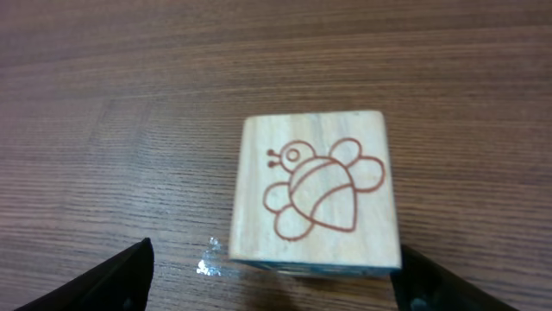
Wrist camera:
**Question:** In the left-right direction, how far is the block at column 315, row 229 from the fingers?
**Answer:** 0.8 cm right

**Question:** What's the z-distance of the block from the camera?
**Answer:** 5.3 cm

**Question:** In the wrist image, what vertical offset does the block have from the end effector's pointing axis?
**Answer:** 3.6 cm up

